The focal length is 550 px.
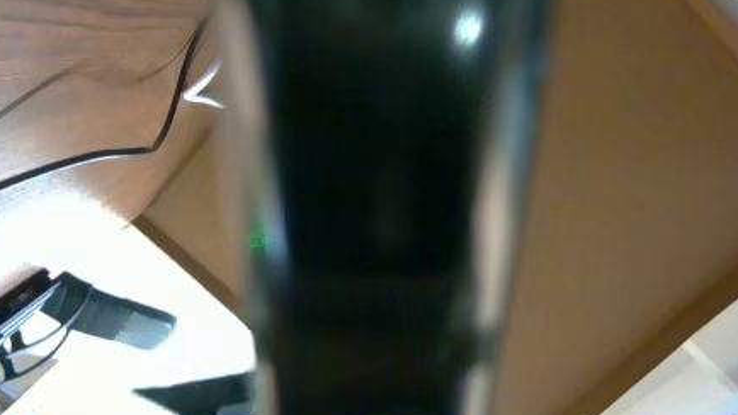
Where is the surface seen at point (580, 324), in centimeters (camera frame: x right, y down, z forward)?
(35.6, 19.6, 90.9)

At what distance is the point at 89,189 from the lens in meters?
0.489

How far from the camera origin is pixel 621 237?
34.33 inches

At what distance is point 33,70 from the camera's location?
0.254 metres

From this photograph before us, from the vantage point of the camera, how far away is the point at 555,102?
828 millimetres

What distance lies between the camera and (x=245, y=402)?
1.011 feet

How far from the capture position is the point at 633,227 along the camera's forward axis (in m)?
0.867

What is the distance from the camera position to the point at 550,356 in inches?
36.41

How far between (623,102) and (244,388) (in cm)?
73.5

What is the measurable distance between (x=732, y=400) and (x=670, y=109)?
1.972m

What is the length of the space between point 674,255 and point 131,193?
31.80 inches

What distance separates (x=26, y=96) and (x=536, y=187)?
0.730 meters

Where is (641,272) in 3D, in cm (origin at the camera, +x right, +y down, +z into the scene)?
(44.7, 10.7, 88.4)

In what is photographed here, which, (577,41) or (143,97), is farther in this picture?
(577,41)

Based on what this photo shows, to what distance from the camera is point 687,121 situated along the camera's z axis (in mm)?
825

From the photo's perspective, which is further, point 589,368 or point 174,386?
point 589,368

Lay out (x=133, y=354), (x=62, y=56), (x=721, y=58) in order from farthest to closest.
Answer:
1. (x=133, y=354)
2. (x=721, y=58)
3. (x=62, y=56)

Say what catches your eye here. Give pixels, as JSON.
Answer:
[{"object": "phone", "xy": [378, 213]}]
